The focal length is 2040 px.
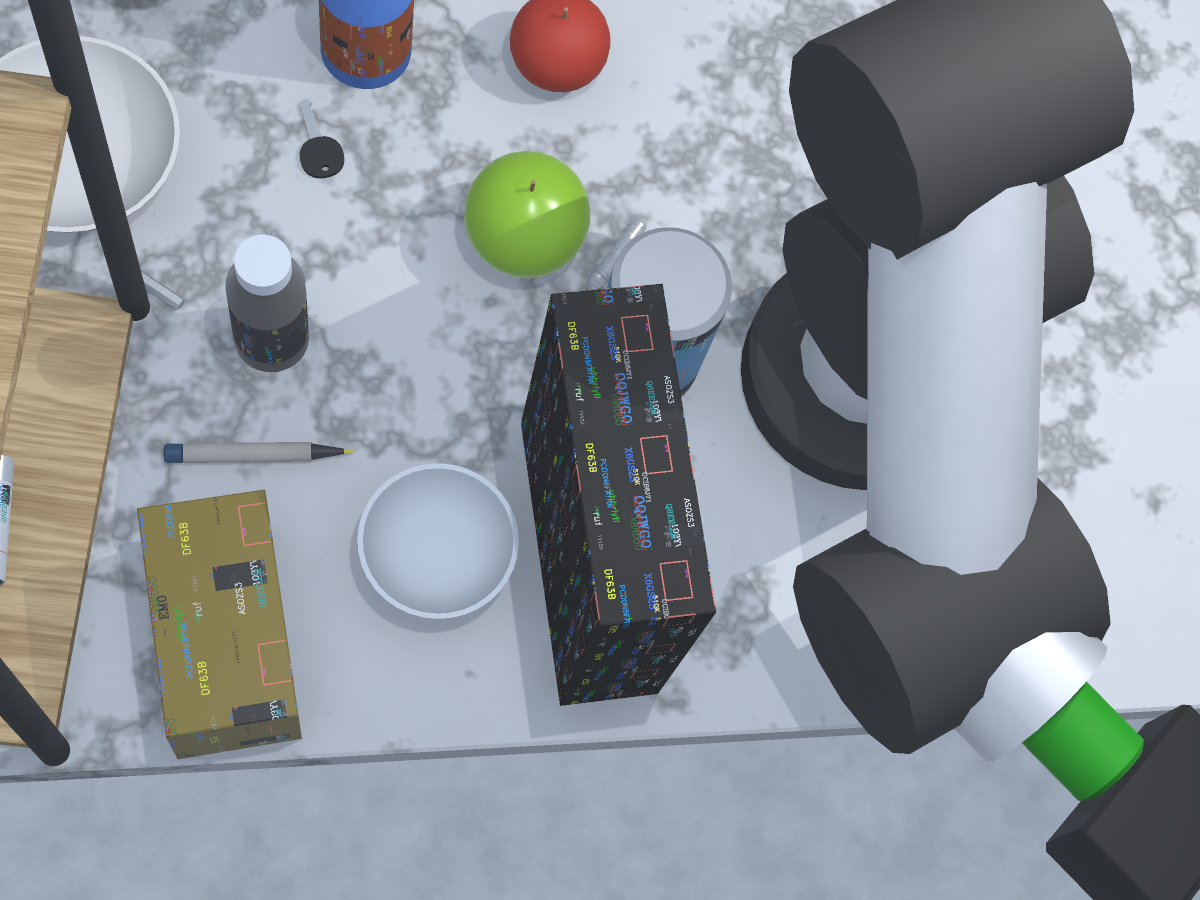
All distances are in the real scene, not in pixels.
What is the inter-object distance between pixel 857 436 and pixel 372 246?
309 mm

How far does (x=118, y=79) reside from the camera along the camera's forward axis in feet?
3.995

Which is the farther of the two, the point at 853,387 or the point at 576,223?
the point at 576,223

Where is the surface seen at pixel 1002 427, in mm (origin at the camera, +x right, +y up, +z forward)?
(192, 11, 971)

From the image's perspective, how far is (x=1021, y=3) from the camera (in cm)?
91.7

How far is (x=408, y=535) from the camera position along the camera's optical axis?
1162mm

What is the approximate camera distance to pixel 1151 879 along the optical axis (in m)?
0.990

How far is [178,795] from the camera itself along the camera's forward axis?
6.634 ft

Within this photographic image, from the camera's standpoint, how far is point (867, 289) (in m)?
1.002

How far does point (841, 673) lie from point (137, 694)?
386 millimetres

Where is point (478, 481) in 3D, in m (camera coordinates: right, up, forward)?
(-0.069, -0.018, 1.151)

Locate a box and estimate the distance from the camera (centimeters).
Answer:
(614, 495), 97.5 centimeters

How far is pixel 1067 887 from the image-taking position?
82.41 inches

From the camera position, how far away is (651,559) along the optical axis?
3.172ft

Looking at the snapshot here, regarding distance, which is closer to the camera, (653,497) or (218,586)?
(653,497)

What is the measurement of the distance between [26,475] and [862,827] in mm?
1177

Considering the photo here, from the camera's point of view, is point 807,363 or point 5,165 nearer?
point 5,165

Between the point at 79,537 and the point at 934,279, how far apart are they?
19.63 inches
